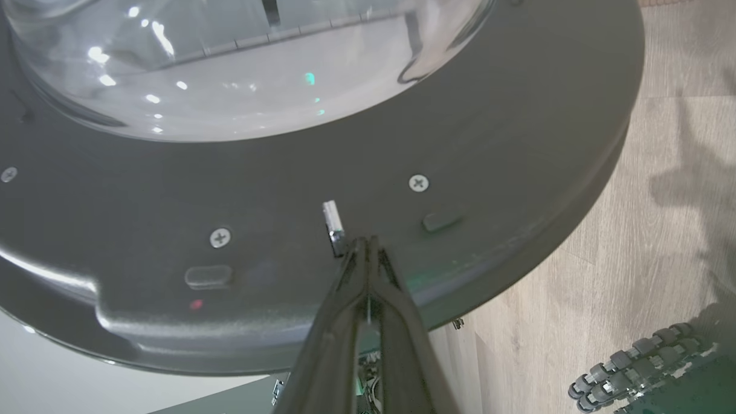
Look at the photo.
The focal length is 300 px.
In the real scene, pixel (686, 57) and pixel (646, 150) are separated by 13.2 centimeters, point to point.
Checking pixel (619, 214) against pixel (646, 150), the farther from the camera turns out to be pixel (619, 214).
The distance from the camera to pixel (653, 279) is 45.8 centimeters.
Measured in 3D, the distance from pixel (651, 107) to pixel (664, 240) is 20.0 centimeters.
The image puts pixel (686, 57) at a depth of 35.6 centimeters.
